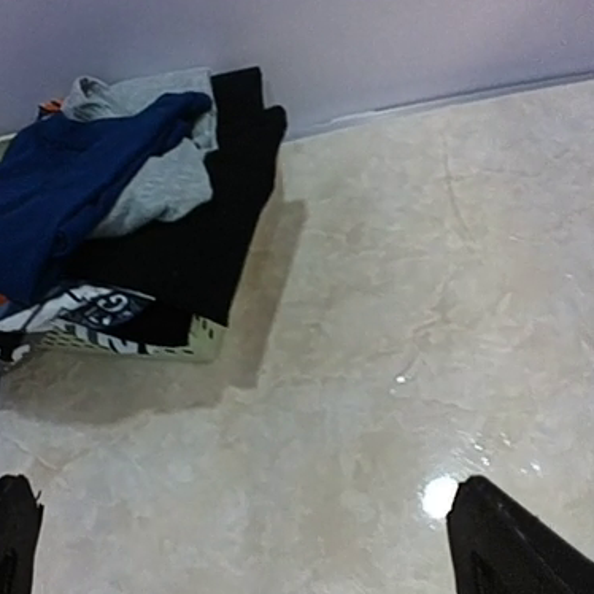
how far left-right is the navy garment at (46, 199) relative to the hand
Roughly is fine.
12 cm left

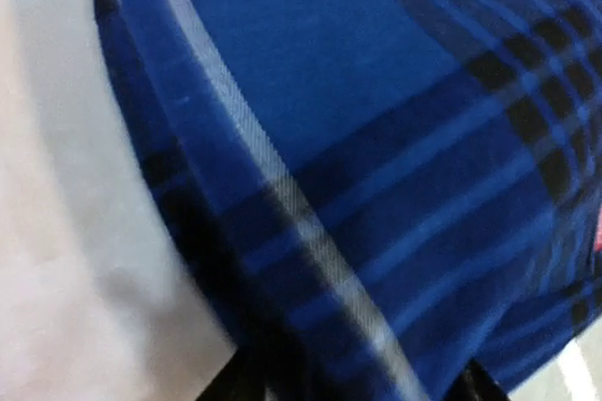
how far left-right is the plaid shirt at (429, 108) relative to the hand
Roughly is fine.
2 cm right

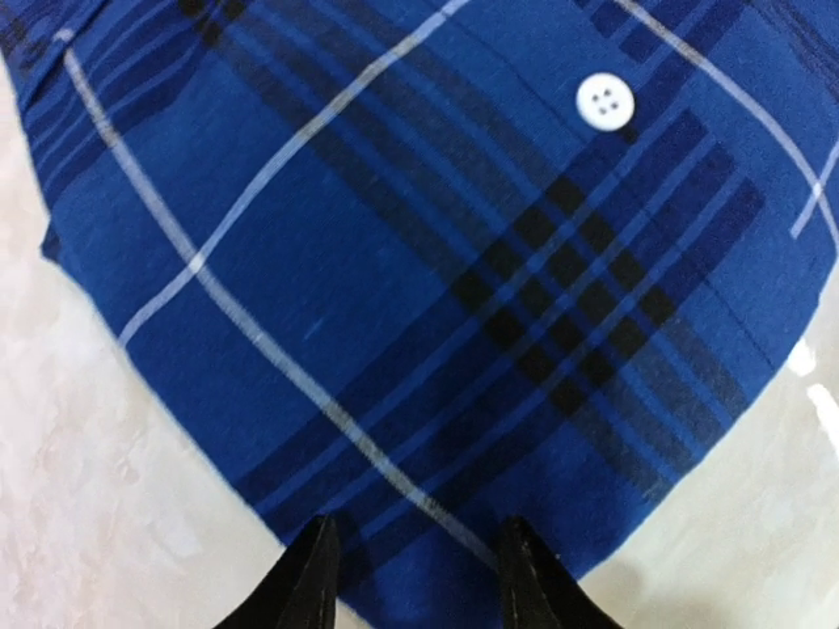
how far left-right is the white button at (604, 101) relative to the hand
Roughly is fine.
4 cm right

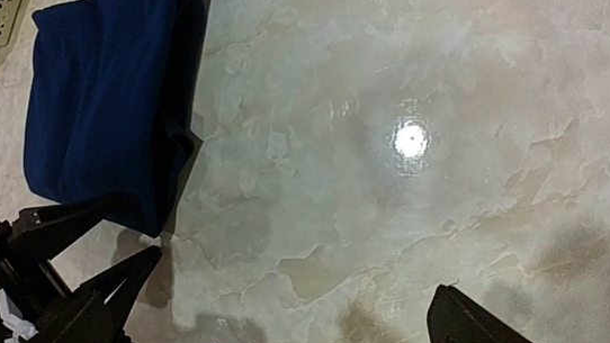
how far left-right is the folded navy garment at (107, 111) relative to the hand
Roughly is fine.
12 cm left

